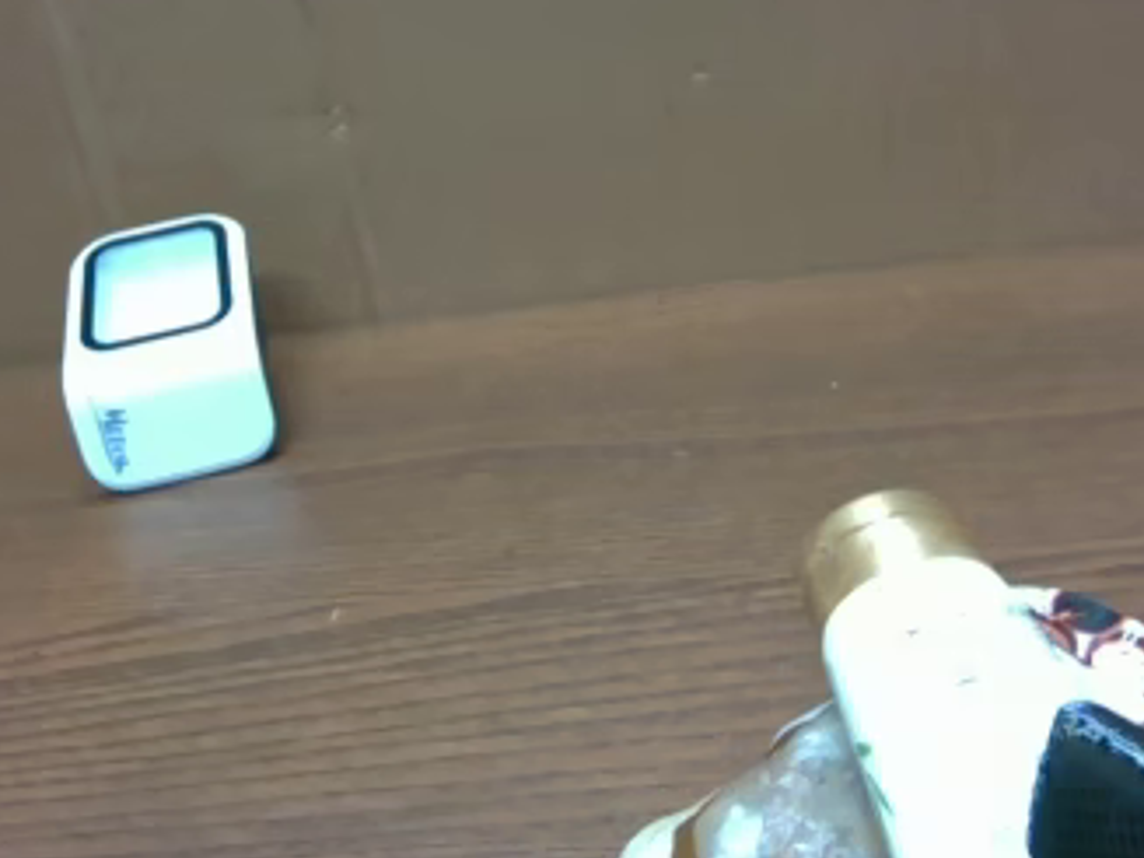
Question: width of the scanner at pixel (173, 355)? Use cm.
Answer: 9.1 centimetres

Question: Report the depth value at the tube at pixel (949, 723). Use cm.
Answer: 24.7 centimetres

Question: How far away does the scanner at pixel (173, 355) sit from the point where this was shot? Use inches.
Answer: 20.1 inches

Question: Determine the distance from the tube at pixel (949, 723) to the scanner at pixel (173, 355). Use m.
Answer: 0.366 metres

